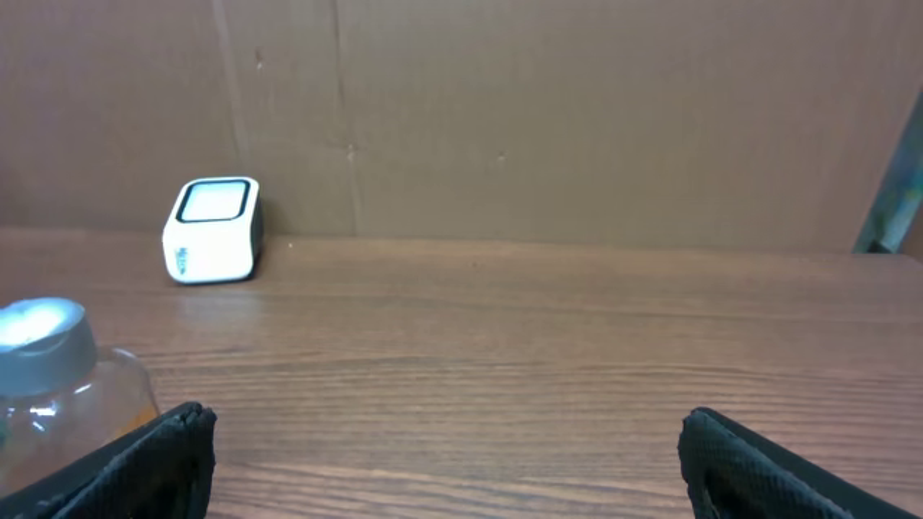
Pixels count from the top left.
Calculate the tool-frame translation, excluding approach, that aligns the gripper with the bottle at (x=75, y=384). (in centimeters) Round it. Left by 14 centimeters / down by 4 centimeters
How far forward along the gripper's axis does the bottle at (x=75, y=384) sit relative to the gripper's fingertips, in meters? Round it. 0.07 meters
